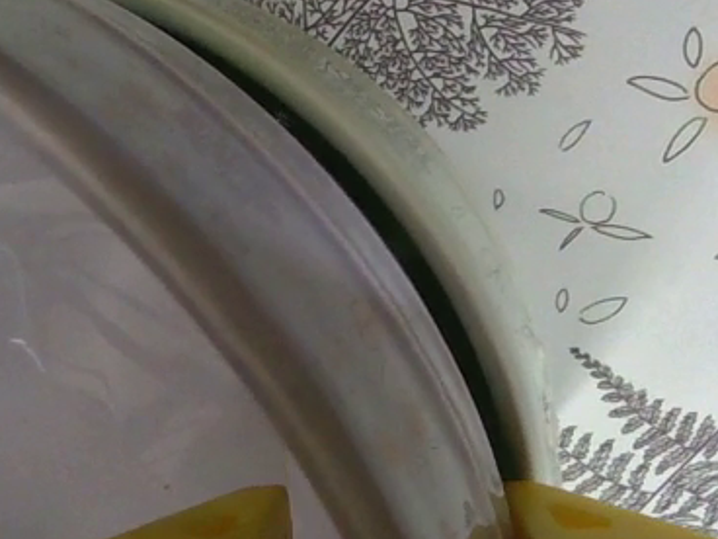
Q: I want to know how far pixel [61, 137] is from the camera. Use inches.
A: 2.4
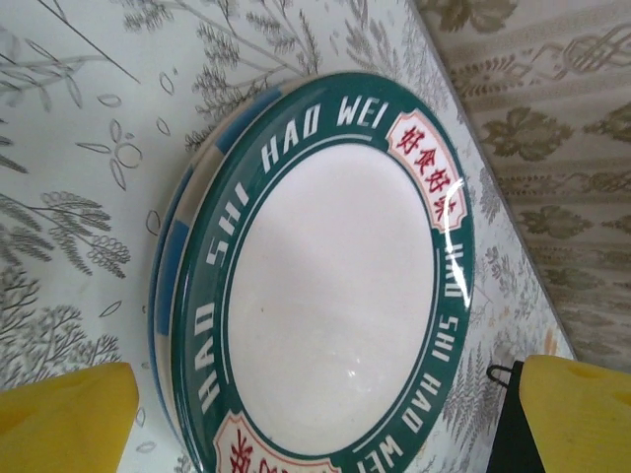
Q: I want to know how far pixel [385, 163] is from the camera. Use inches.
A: 7.7
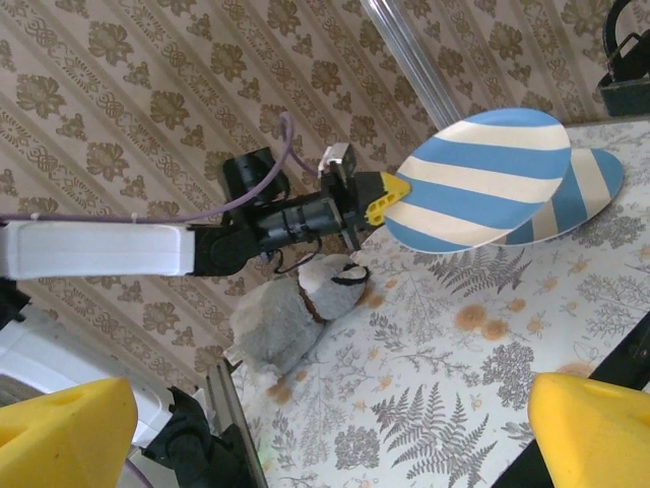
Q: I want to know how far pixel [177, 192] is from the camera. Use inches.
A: 29.1
